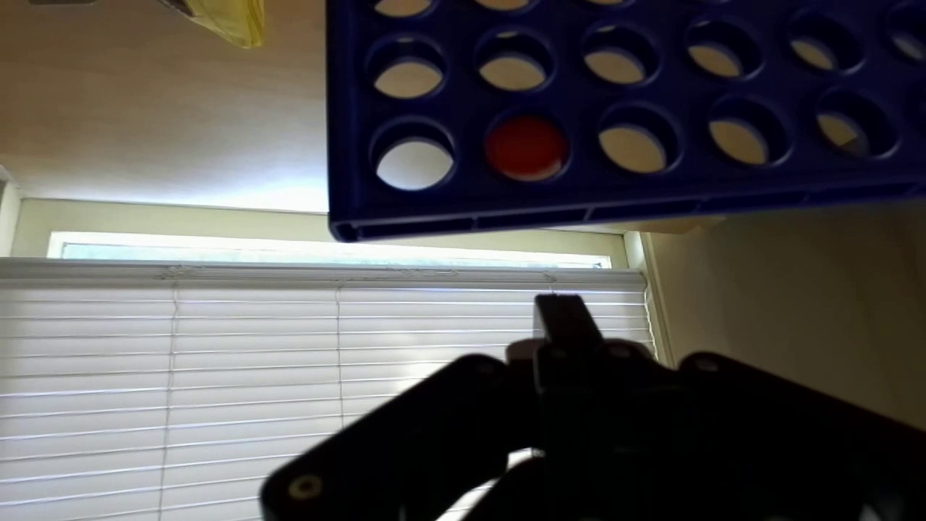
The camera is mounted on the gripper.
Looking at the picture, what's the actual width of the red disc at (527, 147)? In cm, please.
2.5 cm
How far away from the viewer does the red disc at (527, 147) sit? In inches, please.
6.3 in
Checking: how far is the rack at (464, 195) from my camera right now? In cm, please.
15.3 cm
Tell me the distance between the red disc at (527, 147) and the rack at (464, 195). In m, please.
0.026 m
